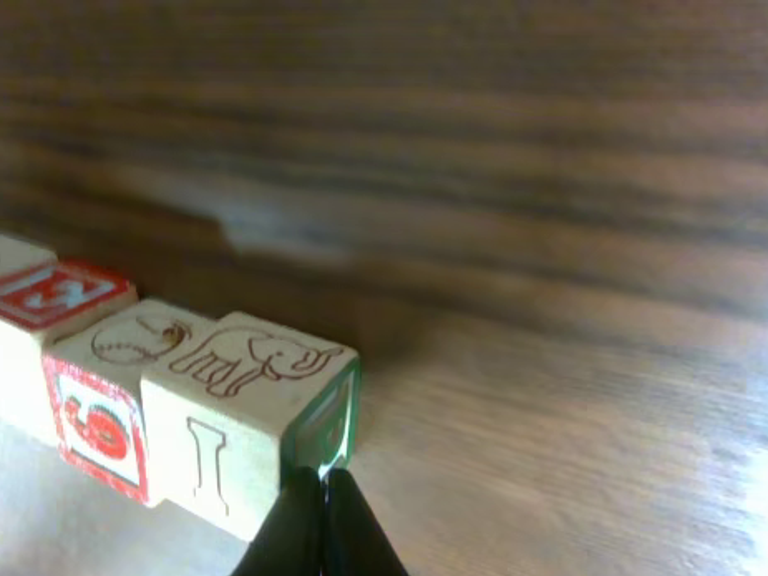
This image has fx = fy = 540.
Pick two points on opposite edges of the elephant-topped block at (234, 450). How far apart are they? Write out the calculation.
True size ≈ 4.0 cm
Edge pixels: (212, 520), (275, 324)
Size in pixels = √((275 - 212)² + (520 - 324)²) = 206 px
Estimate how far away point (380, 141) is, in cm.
9.4
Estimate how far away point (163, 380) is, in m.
0.098
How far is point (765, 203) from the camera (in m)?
0.071
